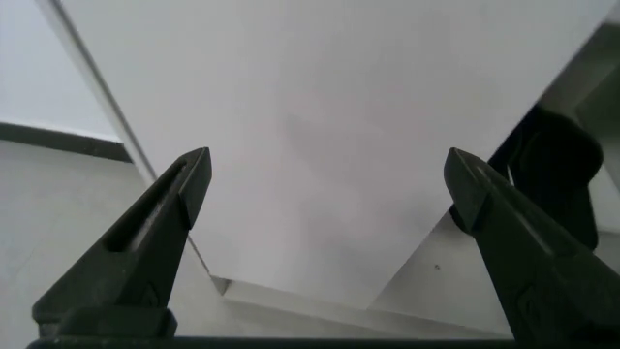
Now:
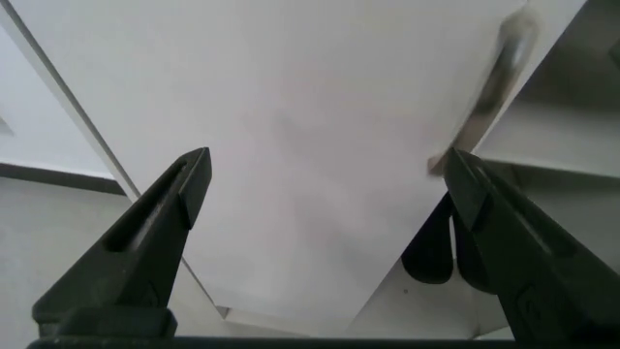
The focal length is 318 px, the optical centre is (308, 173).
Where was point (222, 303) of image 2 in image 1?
[216, 273]
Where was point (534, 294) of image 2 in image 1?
on the gripper
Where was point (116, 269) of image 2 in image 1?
on the gripper
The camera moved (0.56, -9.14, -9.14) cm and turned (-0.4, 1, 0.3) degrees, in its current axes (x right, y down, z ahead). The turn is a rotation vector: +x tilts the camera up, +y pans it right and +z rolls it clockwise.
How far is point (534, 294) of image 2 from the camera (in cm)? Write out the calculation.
In image 1: it moves with the camera, so can't triangulate
Depth by eye ≈ 7.6 cm
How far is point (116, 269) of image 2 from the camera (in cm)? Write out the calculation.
In image 1: it moves with the camera, so can't triangulate
Depth by eye ≈ 6.9 cm
